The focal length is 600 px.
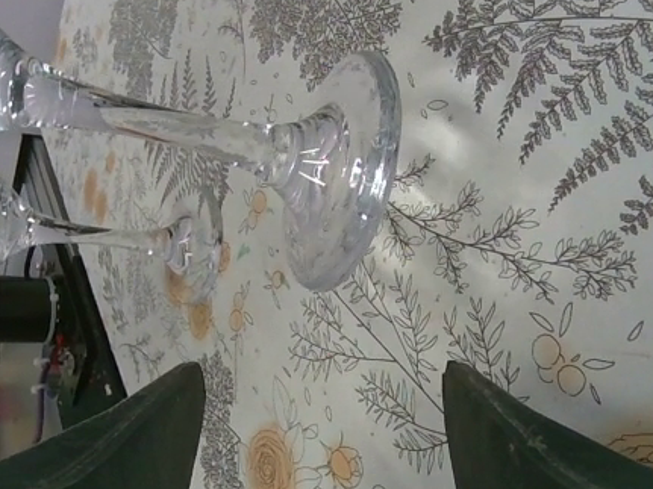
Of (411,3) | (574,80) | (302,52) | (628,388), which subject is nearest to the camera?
(628,388)

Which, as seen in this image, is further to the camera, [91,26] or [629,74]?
[91,26]

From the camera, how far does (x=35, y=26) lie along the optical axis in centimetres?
70.3

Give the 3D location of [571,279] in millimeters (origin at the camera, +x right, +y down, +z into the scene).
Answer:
(66, 10, 160)

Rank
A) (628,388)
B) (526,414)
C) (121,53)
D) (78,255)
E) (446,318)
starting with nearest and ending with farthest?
1. (526,414)
2. (628,388)
3. (446,318)
4. (121,53)
5. (78,255)

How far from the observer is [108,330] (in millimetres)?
461

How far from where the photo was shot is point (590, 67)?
0.164 meters

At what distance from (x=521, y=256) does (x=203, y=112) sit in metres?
0.237

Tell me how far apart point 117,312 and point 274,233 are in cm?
22.2

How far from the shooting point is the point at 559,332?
161 mm

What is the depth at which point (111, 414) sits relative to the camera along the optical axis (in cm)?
10.3

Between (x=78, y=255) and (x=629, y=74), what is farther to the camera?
(x=78, y=255)

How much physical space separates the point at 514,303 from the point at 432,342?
3.4 cm

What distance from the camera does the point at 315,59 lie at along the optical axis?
0.881ft

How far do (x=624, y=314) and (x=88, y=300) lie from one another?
1.513 ft

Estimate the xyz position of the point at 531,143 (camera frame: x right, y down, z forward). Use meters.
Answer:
(0.059, -0.029, 0.176)

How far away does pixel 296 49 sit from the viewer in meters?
0.283

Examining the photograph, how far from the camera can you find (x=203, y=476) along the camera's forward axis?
1.028 ft

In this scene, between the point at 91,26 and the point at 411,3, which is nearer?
the point at 411,3

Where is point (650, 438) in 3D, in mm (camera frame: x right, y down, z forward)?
(78, 46, 138)

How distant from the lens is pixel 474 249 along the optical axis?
18.7 centimetres

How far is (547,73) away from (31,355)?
0.667 metres

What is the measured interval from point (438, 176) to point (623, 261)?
0.231ft
